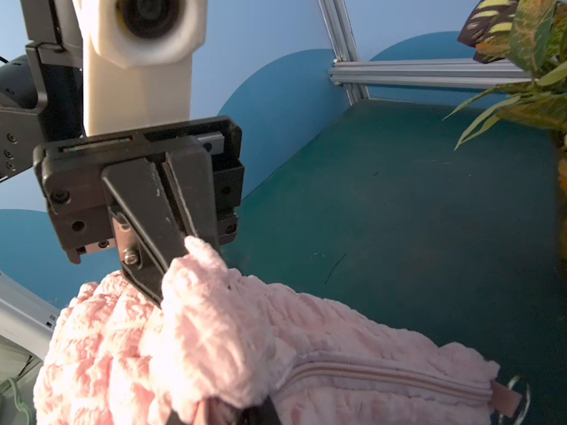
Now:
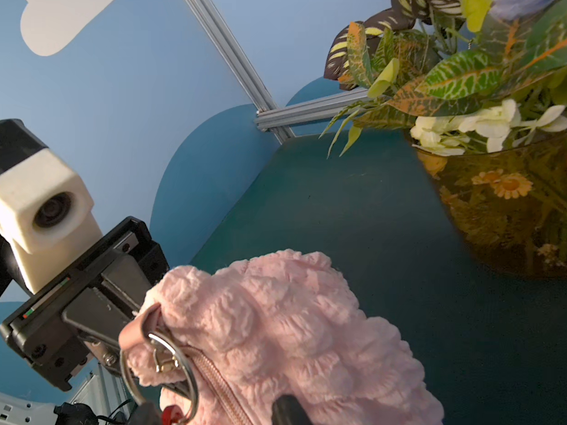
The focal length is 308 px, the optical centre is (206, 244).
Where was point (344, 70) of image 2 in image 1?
[489, 35]
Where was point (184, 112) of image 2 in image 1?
[257, 43]
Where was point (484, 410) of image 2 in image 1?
out of view
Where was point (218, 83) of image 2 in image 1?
[301, 15]
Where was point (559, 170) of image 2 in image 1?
out of view
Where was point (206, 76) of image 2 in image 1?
[290, 3]
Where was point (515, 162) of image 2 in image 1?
out of view
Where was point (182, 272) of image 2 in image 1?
moved
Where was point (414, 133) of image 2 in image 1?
out of view
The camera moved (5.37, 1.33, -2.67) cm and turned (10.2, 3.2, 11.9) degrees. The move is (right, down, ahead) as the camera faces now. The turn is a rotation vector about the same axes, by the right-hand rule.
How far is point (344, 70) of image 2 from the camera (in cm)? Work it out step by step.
Same point in image 1: (489, 35)
Lens distortion: small, but non-square pixels can throw off triangulation
Estimated depth ≈ 38.3 cm
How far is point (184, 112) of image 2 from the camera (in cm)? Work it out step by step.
Same point in image 1: (257, 43)
Lens distortion: small, but non-square pixels can throw off triangulation
Estimated depth ≈ 79.1 cm
